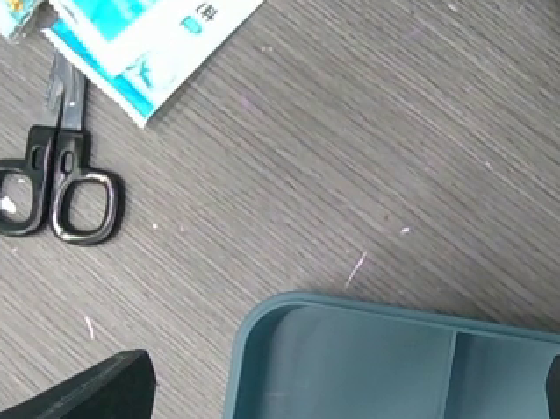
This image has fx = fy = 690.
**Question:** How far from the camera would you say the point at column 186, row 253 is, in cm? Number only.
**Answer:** 28.9

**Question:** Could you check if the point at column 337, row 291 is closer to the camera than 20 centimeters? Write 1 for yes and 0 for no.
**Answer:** 0

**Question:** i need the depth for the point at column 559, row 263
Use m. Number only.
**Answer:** 0.256

